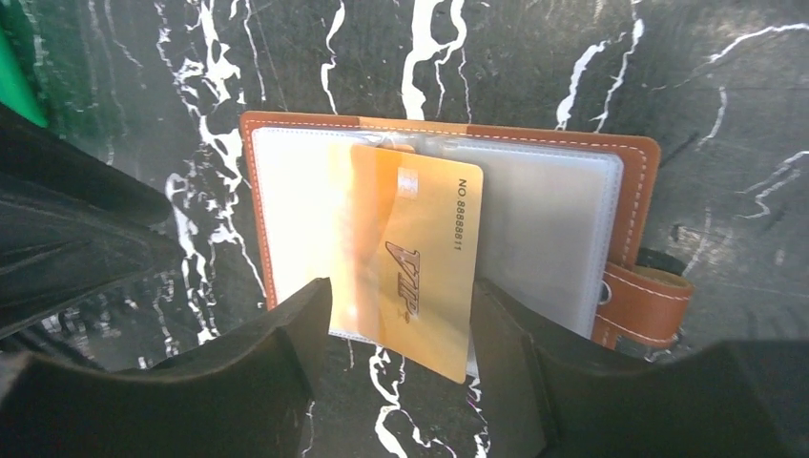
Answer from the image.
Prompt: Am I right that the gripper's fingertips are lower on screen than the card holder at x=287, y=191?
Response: Yep

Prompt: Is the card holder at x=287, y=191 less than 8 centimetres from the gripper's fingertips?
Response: Yep

